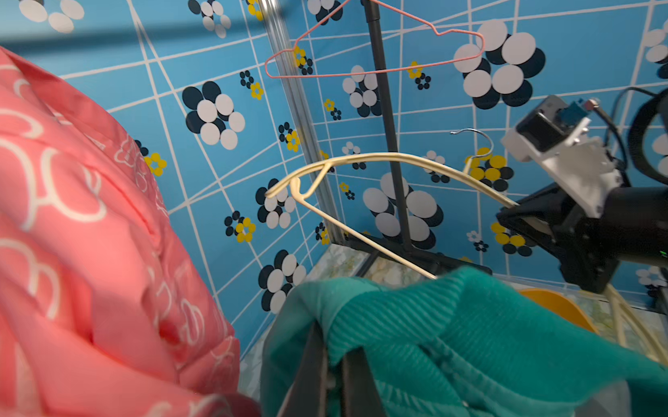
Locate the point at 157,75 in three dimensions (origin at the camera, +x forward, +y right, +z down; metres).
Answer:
(0.447, -0.310, -0.220)

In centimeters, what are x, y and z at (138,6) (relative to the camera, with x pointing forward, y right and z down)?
(41.0, -32.3, -31.2)

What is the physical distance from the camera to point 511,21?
1.388 feet

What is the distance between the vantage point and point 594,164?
222mm

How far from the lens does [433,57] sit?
0.511 m

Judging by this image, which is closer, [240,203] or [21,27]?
[21,27]

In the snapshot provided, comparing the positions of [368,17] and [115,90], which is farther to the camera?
[368,17]

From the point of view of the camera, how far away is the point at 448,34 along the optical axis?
47.6 centimetres

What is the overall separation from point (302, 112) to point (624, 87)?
622mm

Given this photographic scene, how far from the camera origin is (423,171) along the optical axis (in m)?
0.659

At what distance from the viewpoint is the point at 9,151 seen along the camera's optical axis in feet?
0.379

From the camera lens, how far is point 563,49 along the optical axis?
0.412m

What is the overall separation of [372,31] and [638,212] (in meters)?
0.448

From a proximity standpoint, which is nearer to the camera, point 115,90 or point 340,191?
point 115,90

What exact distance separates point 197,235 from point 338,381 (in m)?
0.543

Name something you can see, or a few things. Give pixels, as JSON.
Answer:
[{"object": "pink wire hanger", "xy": [373, 69]}]

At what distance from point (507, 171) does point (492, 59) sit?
0.694 feet

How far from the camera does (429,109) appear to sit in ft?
1.872
